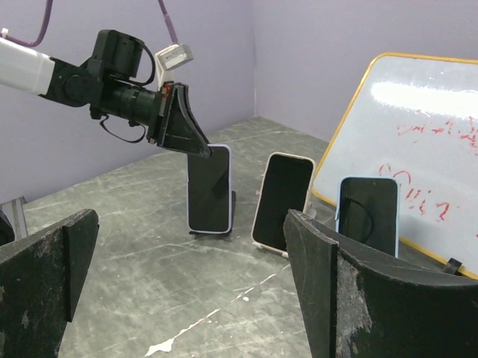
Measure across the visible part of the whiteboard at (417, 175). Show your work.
Physical size ≈ 29.5 cm
Edges: (411, 245), (428, 56)
Size in the image = √((428 - 411)² + (245 - 56)²) = 190 px
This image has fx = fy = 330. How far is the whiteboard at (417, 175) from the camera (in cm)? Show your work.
Depth = focal length × physical size / size in the image = 330 × 29.5 / 190 = 51.2 cm
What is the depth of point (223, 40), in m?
0.88
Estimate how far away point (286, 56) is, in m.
0.85
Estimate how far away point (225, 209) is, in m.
0.56
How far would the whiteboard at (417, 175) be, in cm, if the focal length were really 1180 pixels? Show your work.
Depth = focal length × physical size / size in the image = 1180 × 29.5 / 190 = 183.2 cm
